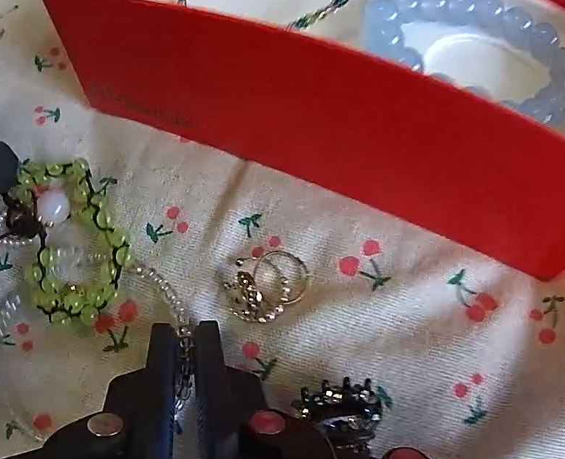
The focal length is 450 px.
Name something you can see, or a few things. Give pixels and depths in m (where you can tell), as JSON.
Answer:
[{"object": "dark crown-like ring", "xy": [342, 406]}, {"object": "pale blue bead bracelet", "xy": [477, 7]}, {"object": "clear bead strand", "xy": [185, 358]}, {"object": "green bead bracelet", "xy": [112, 234]}, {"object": "red box", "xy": [331, 139], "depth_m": 0.120}]

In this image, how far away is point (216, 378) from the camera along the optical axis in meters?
0.093

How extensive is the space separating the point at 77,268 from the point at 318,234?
2.90 inches

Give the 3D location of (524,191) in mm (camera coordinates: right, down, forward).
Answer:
(63, -9, 104)

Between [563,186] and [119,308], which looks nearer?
[563,186]

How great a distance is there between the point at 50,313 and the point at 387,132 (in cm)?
10.8

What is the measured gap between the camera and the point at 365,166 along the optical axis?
0.124 meters

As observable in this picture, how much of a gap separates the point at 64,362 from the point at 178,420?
3.8 centimetres

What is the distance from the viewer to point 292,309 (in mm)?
123

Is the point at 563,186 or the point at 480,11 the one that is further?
the point at 480,11

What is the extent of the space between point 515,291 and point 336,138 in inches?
2.90

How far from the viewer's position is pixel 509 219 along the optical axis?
0.115 meters

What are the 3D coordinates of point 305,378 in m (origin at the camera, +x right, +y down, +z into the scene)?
(0.007, 0.039, 0.115)

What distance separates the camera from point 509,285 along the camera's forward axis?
0.421 feet

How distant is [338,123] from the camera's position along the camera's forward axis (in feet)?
0.371

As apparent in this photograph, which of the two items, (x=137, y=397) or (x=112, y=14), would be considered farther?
(x=112, y=14)

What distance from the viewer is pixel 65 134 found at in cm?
14.8

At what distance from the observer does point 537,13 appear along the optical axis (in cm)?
13.0
